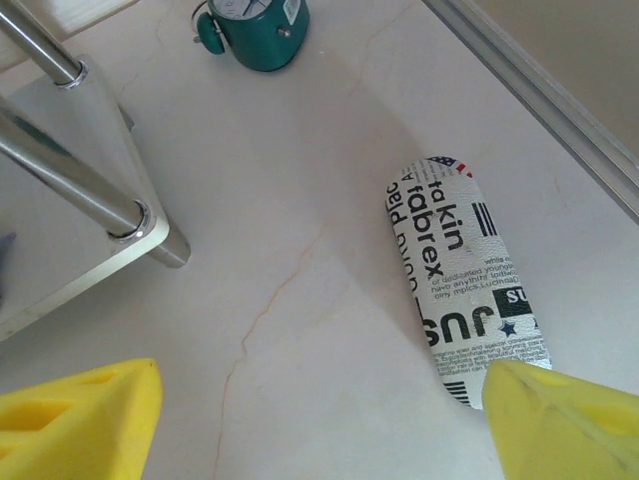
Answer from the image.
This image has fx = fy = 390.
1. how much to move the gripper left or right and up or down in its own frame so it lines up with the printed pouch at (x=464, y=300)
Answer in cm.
Right 8.1 cm and down 5.9 cm
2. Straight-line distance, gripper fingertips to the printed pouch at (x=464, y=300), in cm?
15.4 cm
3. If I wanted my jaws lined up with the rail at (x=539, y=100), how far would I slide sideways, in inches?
Right 6.8 in
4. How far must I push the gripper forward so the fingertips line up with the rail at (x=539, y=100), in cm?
25.8 cm
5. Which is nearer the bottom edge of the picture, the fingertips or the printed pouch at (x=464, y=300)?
The fingertips
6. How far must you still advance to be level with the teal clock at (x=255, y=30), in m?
0.301 m
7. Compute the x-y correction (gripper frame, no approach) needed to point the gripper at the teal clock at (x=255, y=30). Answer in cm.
Left 5.7 cm and up 8.2 cm
